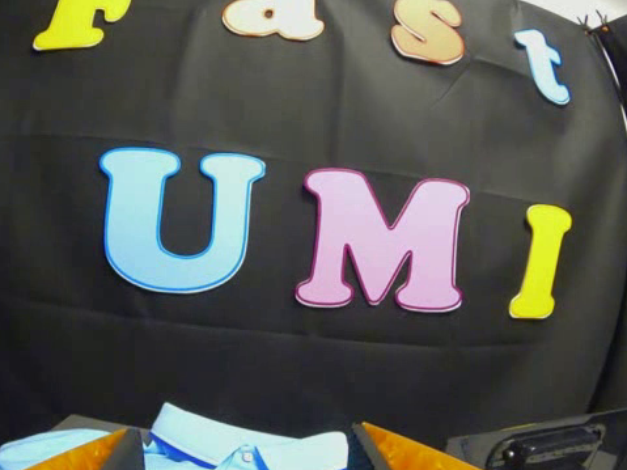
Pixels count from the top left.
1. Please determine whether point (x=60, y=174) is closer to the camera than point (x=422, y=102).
Yes.
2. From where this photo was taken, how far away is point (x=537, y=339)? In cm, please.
94.8
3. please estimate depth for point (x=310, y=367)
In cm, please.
83.0
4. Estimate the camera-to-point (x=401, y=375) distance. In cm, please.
86.7
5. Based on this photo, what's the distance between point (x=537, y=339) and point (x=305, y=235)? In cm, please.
68.3
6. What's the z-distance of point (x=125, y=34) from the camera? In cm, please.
79.1
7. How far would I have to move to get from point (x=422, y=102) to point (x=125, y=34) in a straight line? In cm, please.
71.2
